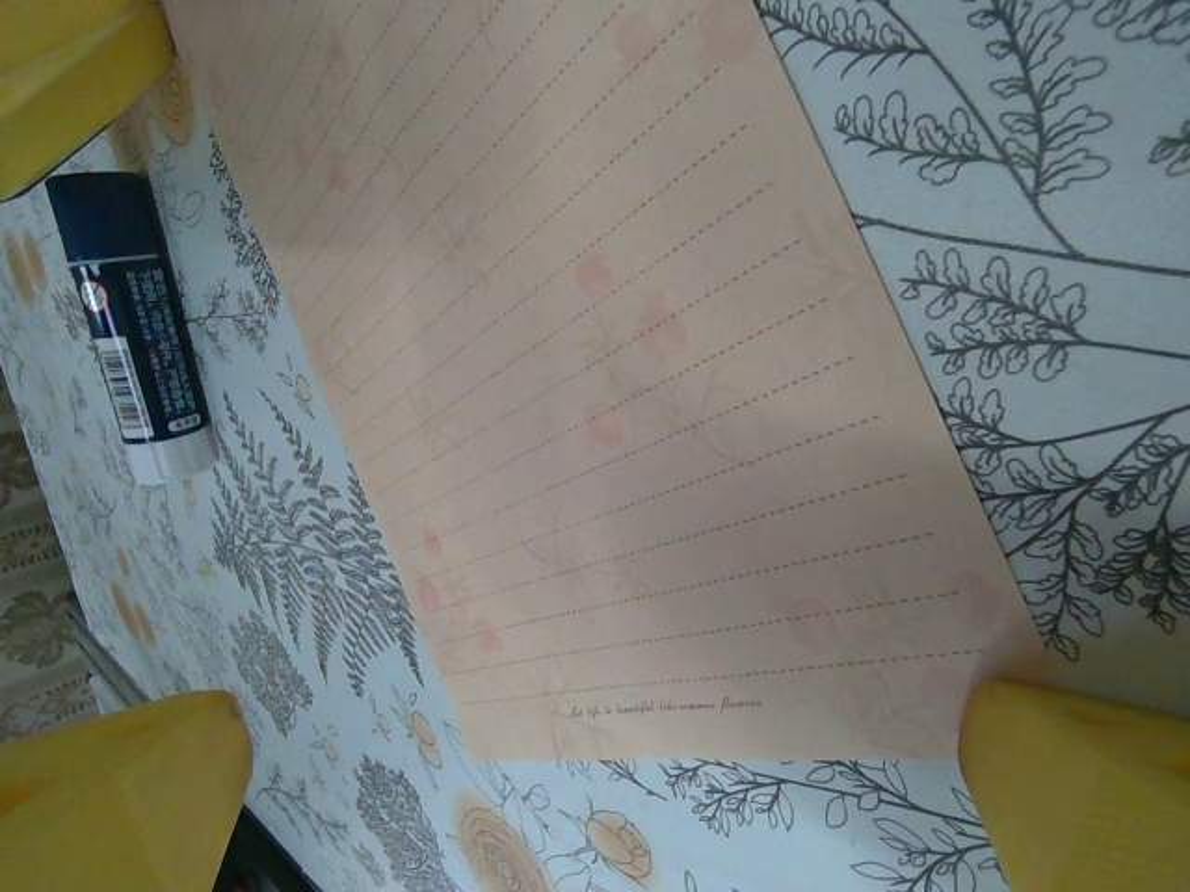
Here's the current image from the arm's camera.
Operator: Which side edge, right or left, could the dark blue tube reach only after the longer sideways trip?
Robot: Right.
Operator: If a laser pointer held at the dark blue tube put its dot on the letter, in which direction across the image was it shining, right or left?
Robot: Right.
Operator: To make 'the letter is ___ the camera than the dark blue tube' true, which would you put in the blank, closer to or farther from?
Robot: Closer to.
